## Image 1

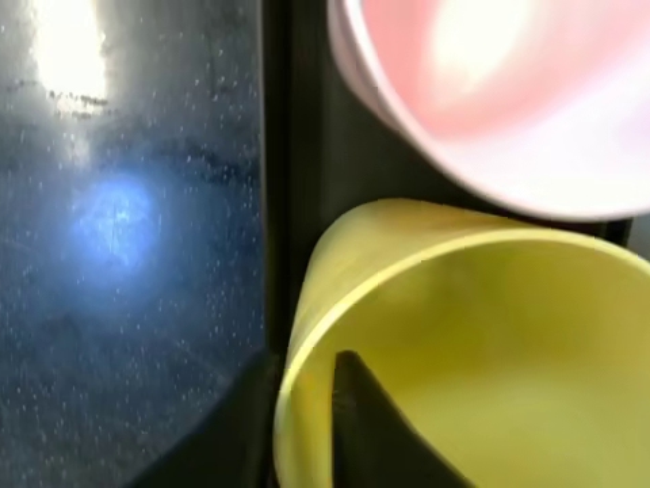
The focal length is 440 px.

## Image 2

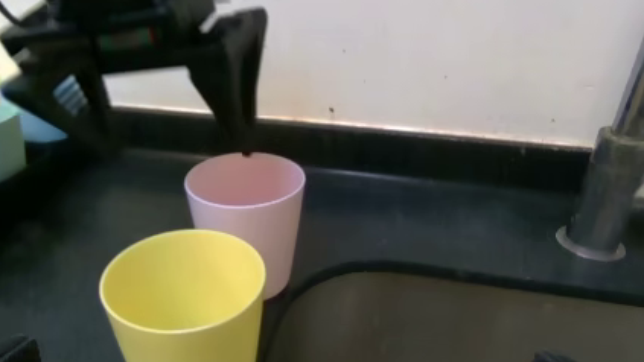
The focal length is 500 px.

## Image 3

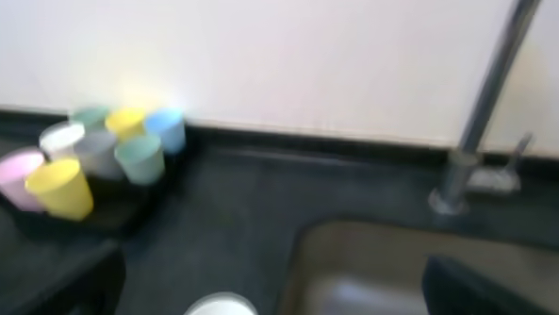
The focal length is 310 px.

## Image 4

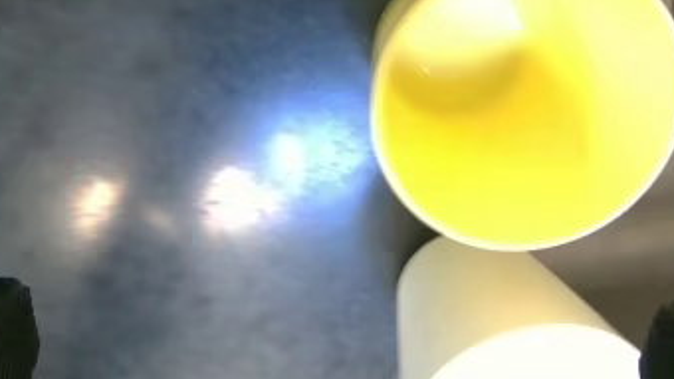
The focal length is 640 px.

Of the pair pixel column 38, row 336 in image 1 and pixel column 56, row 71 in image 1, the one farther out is pixel column 38, row 336 in image 1.
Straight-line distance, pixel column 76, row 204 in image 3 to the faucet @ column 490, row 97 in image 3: 60.7 centimeters.
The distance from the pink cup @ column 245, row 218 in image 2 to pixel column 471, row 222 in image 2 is 21.7 centimeters.
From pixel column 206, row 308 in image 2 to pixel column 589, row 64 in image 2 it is 38.1 centimeters.
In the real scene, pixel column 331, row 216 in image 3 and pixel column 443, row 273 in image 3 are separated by 39.3 centimeters, point to point.
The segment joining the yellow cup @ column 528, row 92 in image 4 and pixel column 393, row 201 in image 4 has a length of 6.7 centimeters.
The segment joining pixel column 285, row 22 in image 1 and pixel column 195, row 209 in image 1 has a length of 6.5 centimeters.
